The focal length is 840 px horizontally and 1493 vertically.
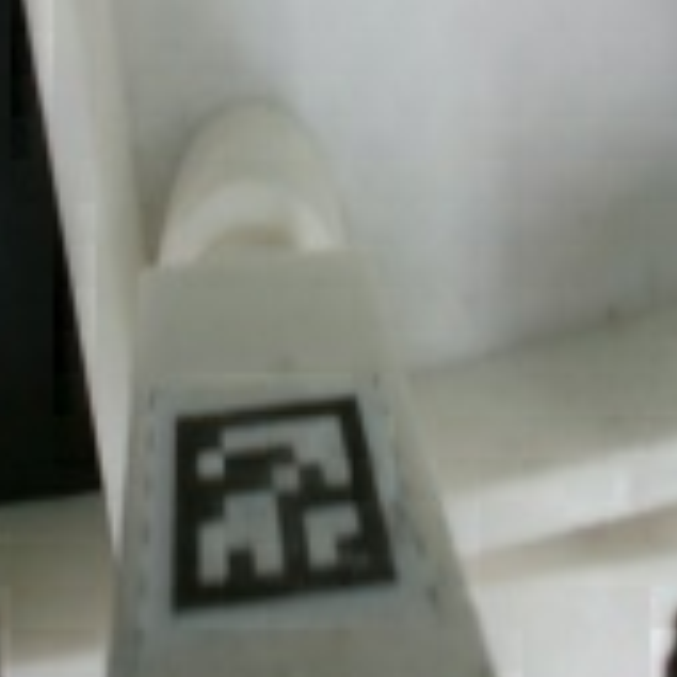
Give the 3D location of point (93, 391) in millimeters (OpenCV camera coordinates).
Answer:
(-37, 5, 127)

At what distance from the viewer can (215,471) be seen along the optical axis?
8.4 centimetres

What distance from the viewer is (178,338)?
3.90 inches

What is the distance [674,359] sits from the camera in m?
0.153

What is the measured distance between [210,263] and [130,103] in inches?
1.66

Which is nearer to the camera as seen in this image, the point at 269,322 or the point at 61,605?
the point at 269,322

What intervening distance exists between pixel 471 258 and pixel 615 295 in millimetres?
27

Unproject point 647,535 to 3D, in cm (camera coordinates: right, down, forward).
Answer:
(5.0, 1.8, 14.2)

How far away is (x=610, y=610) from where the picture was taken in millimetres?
145

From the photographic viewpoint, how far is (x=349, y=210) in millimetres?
152

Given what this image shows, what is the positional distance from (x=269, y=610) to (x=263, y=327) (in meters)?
0.031

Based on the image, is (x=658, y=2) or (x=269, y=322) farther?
(x=658, y=2)

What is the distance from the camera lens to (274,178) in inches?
4.91

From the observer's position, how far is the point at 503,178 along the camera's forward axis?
0.153 meters

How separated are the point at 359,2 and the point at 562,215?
0.044 meters

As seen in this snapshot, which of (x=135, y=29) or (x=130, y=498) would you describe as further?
(x=135, y=29)

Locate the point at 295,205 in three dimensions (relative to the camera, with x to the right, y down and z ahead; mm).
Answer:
(-6, -11, 124)

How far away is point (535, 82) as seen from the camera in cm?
15.0

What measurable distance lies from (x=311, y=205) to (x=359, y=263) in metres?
0.021

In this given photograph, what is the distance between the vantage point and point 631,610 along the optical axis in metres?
0.145
